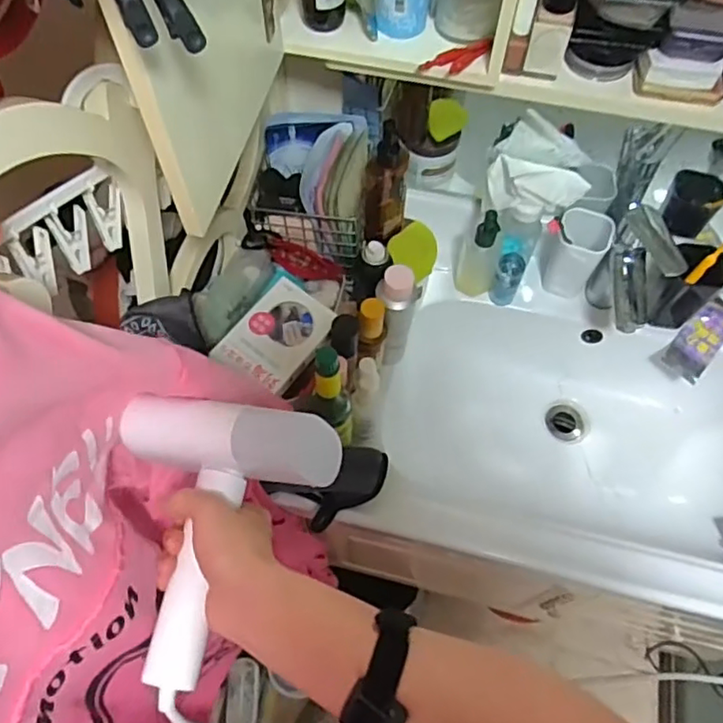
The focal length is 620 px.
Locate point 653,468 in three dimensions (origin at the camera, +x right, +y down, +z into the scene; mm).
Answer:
(442, 162, 932)

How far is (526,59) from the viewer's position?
0.593 m

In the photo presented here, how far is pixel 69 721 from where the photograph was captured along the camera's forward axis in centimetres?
47.8

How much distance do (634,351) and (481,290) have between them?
0.257 meters

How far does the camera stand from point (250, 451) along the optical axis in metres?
0.477

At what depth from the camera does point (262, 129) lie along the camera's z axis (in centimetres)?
76.8

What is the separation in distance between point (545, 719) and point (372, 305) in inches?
18.16

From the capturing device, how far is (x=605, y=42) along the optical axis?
1.912ft

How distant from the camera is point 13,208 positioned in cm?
43.6

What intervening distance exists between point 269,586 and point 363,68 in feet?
1.670

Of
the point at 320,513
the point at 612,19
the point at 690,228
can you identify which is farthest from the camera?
the point at 690,228

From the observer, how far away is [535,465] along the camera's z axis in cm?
99.7

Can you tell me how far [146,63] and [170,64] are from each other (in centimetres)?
3.3

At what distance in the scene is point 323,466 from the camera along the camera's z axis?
48.8 cm

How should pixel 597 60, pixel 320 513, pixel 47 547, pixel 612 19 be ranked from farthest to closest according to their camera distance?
pixel 320 513 → pixel 597 60 → pixel 612 19 → pixel 47 547

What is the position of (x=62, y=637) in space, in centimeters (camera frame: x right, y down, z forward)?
(-20.6, 19.0, 42.6)

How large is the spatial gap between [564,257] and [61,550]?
71.9cm

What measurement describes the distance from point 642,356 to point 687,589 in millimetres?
336

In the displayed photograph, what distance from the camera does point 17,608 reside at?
366mm

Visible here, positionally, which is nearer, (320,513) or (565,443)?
(320,513)

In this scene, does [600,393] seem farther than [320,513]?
Yes

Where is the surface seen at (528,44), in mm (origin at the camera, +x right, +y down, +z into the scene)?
(158, -300, 583)
